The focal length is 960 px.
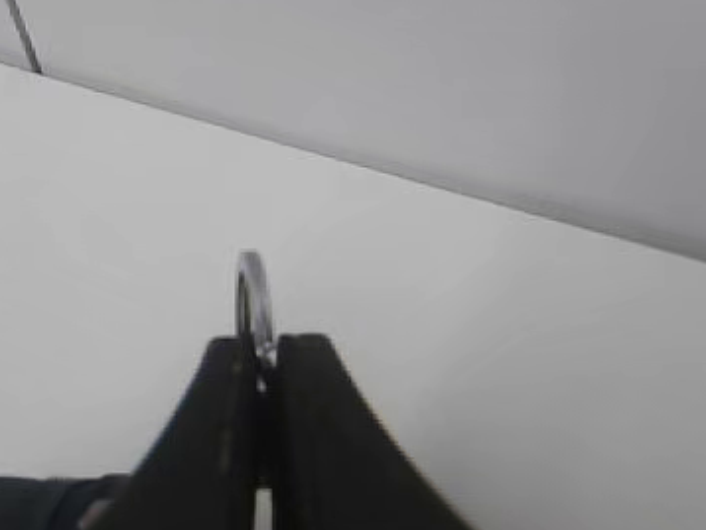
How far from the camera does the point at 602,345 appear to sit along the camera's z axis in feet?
1.03

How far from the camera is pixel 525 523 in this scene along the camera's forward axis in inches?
11.08

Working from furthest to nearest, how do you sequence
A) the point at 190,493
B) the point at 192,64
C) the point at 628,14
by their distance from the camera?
the point at 192,64 → the point at 628,14 → the point at 190,493

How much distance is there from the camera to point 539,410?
0.30 m

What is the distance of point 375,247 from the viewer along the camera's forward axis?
0.34 m

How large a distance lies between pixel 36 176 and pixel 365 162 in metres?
0.13

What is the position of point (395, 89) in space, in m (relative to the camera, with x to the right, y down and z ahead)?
(0.015, -0.063, 0.344)

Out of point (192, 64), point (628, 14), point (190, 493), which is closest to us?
point (190, 493)

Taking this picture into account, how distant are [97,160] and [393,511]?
1.054 ft

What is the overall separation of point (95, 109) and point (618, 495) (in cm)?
24.9

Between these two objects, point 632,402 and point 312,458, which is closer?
point 312,458

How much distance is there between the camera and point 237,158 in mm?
374

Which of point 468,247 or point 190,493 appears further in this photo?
point 468,247

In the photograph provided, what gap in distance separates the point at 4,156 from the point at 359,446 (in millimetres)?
330

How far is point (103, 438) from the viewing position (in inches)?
12.09

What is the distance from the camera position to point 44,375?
32.2 cm

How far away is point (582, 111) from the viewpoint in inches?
12.53

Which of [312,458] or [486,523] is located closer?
[312,458]

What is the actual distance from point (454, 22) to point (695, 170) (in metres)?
0.09

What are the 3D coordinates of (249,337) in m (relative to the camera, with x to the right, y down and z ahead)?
(-0.012, 0.009, 0.116)

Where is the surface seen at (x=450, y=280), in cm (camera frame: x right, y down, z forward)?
(3.3, 0.5, 33.3)

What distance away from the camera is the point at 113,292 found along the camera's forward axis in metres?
0.34
